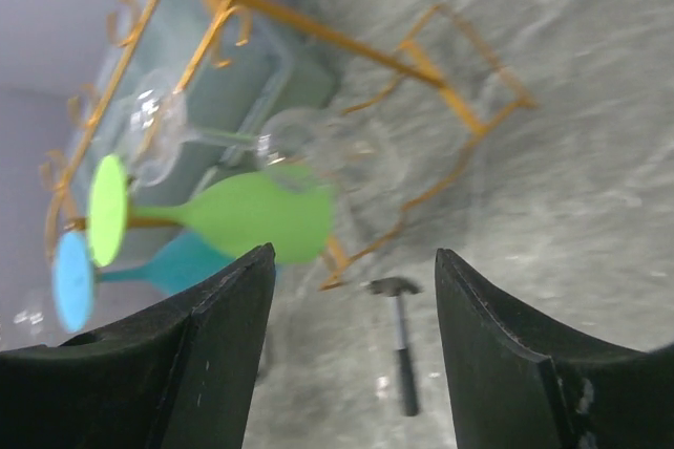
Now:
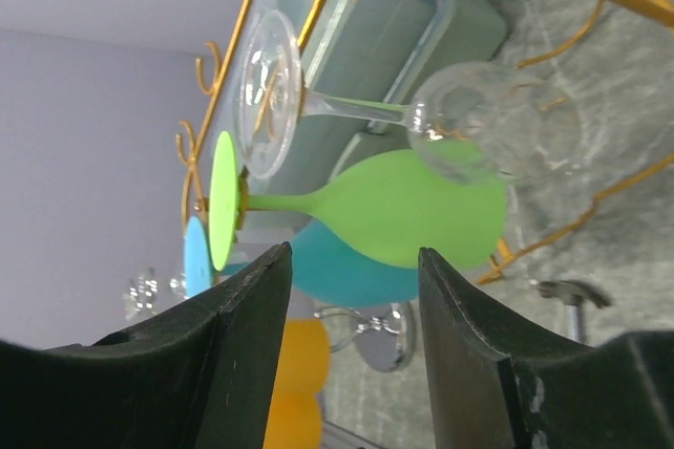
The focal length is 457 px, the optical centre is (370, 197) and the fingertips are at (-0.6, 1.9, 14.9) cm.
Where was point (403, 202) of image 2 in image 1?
[255, 210]
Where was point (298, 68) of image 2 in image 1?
[181, 104]
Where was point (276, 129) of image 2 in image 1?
[163, 149]
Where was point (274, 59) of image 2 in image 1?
[159, 97]
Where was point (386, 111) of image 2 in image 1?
[241, 141]
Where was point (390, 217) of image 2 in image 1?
[245, 221]
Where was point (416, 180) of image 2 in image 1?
[263, 193]
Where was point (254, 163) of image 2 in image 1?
[142, 175]
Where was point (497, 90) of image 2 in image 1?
[321, 129]
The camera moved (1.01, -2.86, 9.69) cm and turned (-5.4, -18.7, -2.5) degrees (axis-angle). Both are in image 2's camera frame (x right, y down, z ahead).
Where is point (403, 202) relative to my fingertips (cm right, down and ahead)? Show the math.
Match in image 1: (255, 210)
Lens distortion: small
With the camera's turn undone = (255, 210) rotated by (5.4, 18.7, 2.5) degrees = (407, 165)
Shift in y = 165 − 202 = -37 px
Pixels from centre = 165 − 197 = -32 px
Depth = (focal length × move down − pixels from centre × move ahead) / shift = (457 × (-2.86) − (-32) × 9.69) / (-37) = (-1307.02 − (-310.08)) / (-37) = -996.94 / (-37) = 26.9 cm
Right of the camera = (x − centre x) × depth / focal length = (403 − 370) × 26.9 / 457 = 1.9 cm
Down from the camera = (y − centre y) × depth / focal length = (202 − 197) × 26.9 / 457 = 0.3 cm
From the fingertips = (right, down, depth) − fingertips = (1.9, 0.3, 26.9) − (-0.6, 1.9, 14.9) = (2.5, -1.6, 12.0) cm
Is that point where the fingertips would close? no
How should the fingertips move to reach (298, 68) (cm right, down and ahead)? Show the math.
Match in image 1: (181, 104)
Lens distortion: small
With the camera's turn undone = (181, 104) rotated by (5.4, 18.7, 2.5) degrees = (342, 62)
Shift in x = 342 − 298 = 44 px
Pixels from centre = 342 − 370 = -28 px
Depth = (focal length × move right − pixels from centre × move ahead) / shift = (457 × 1.01 − (-28) × 9.69) / 44 = (461.57 − (-271.32)) / 44 = 732.89 / 44 = 16.7 cm
Right of the camera = (x − centre x) × depth / focal length = (298 − 370) × 16.7 / 457 = -2.6 cm
Down from the camera = (y − centre y) × depth / focal length = (68 − 197) × 16.7 / 457 = -4.7 cm
From the fingertips = (right, down, depth) − fingertips = (-2.6, -4.7, 16.7) − (-0.6, 1.9, 14.9) = (-2.0, -6.6, 1.8) cm
Is that point where the fingertips would close? no
